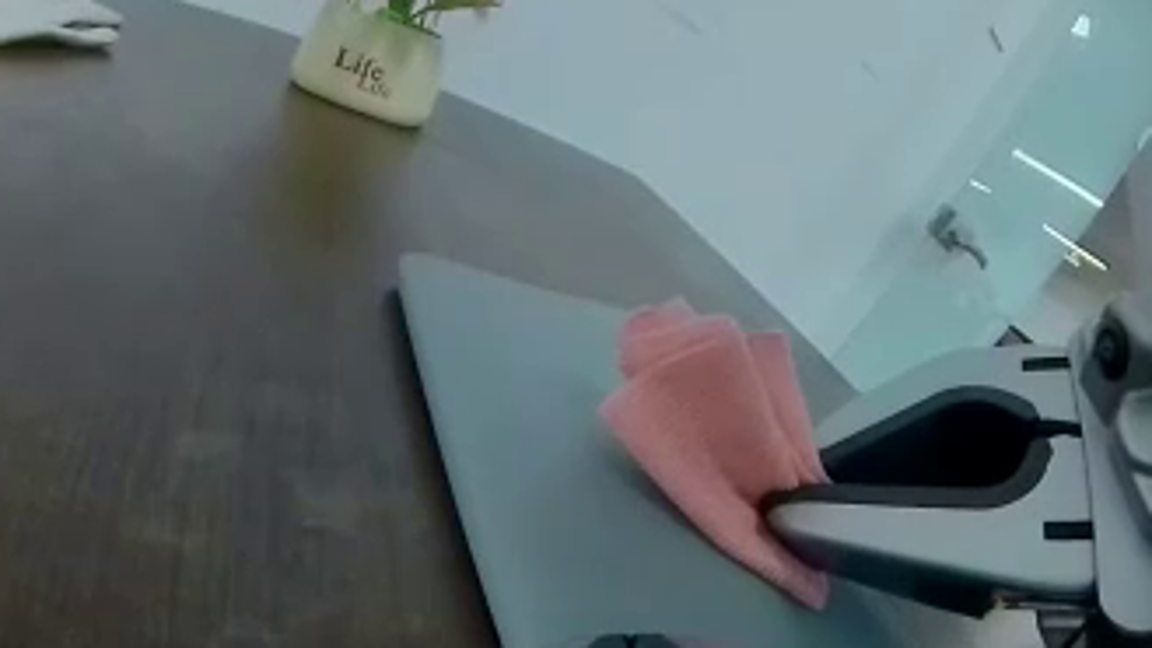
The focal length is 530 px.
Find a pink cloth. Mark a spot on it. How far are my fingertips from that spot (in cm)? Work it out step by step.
Where the fingertips would meet: at (662, 628), depth ≈ 11.0 cm
Pink cloth: at (712, 418), depth ≈ 16.9 cm
Forward = object depth - fingertip depth = 16.9 - 11.0 = 5.9 cm
Right of the fingertips ≈ 2.0 cm
Down from the fingertips ≈ -4.3 cm
Total distance = √(forward² + right² + down²) = √(5.9² + 2.0² + (-4.3)²) = 7.6 cm
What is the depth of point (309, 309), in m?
0.18
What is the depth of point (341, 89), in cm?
36.1
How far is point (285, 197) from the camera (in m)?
0.23
